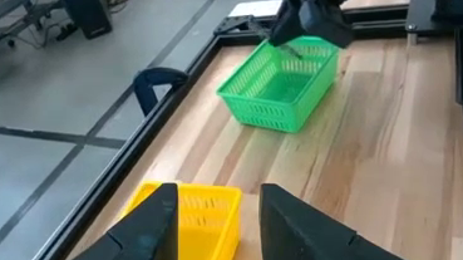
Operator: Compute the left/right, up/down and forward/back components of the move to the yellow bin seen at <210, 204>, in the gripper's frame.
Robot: right by 13 millimeters, then down by 145 millimeters, then forward by 256 millimeters
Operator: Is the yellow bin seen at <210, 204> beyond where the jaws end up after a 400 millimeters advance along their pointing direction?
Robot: no
